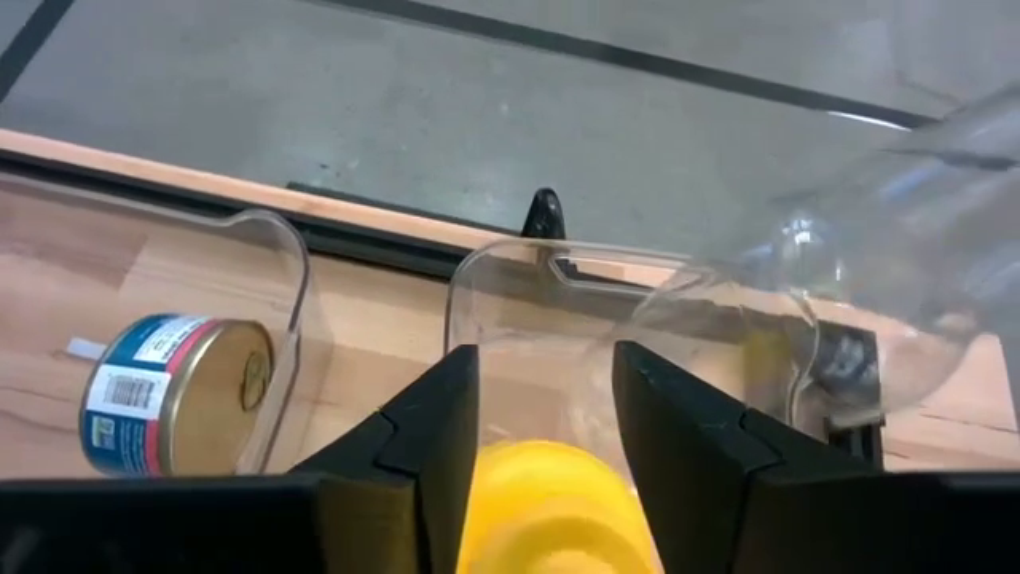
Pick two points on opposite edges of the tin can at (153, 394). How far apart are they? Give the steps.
Actual size ≈ 8.2 cm
Edges: (87, 389), (258, 403)
Size in pixels = √((258 - 87)² + (403 - 389)²) = 172 px
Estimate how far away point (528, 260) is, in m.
0.32
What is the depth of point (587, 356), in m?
0.33
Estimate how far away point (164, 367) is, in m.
0.22
